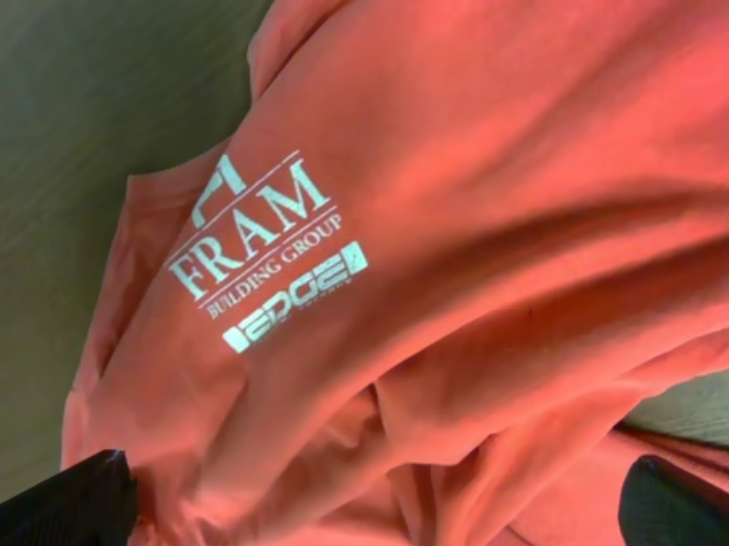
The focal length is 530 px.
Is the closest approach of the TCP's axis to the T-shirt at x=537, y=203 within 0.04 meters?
no
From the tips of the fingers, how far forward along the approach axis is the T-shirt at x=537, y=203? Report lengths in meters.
0.145 meters
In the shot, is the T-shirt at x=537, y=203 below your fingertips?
no
